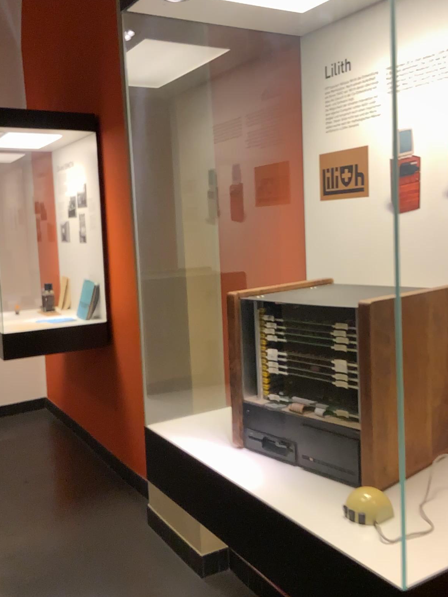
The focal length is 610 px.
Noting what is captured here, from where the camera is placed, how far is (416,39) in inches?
34.7

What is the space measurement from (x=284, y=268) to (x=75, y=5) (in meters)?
2.58

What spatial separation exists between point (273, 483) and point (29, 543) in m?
2.02

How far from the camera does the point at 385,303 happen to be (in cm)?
120

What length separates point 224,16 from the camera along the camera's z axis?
154cm

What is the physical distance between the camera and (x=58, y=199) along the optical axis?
4129mm

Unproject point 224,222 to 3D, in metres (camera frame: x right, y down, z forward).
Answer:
(0.00, -0.27, 2.23)

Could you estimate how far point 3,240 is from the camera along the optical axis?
4.66 meters

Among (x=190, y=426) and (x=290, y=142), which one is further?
(x=290, y=142)

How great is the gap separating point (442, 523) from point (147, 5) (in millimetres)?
1284

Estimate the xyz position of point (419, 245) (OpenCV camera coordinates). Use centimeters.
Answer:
(48, -13, 152)

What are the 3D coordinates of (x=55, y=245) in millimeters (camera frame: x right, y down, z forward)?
(-1173, -366, 4265)

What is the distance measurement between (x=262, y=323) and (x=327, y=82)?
79 cm

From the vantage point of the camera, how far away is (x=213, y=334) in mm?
2419

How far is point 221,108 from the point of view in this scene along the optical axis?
2316 millimetres

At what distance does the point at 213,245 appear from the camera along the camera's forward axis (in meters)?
2.42

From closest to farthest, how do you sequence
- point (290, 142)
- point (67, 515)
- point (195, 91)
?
point (290, 142) < point (195, 91) < point (67, 515)

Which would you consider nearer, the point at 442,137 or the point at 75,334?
the point at 442,137

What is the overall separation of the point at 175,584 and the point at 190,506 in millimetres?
1185

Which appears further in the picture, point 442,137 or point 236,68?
point 236,68

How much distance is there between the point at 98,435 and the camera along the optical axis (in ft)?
13.0

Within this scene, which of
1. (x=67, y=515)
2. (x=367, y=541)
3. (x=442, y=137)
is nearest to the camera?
(x=367, y=541)

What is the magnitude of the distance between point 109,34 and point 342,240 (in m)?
2.06
